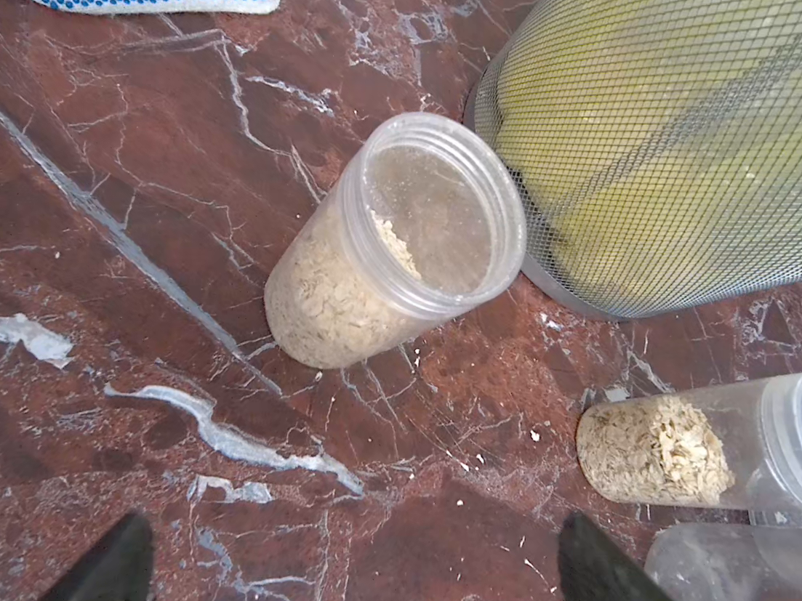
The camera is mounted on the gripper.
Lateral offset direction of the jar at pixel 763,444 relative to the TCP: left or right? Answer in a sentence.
Horizontally, the jar at pixel 763,444 is offset from the gripper to the right.
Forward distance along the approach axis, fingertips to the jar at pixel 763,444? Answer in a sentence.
The approach depth from the fingertips to the jar at pixel 763,444 is about 3.7in.
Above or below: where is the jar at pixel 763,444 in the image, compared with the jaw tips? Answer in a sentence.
The jar at pixel 763,444 appears above the jaw tips in the image.
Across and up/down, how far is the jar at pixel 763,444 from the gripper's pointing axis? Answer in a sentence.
Aligning the claw with the jar at pixel 763,444 in the end effector's frame takes 6.8in right and 2.8in down.
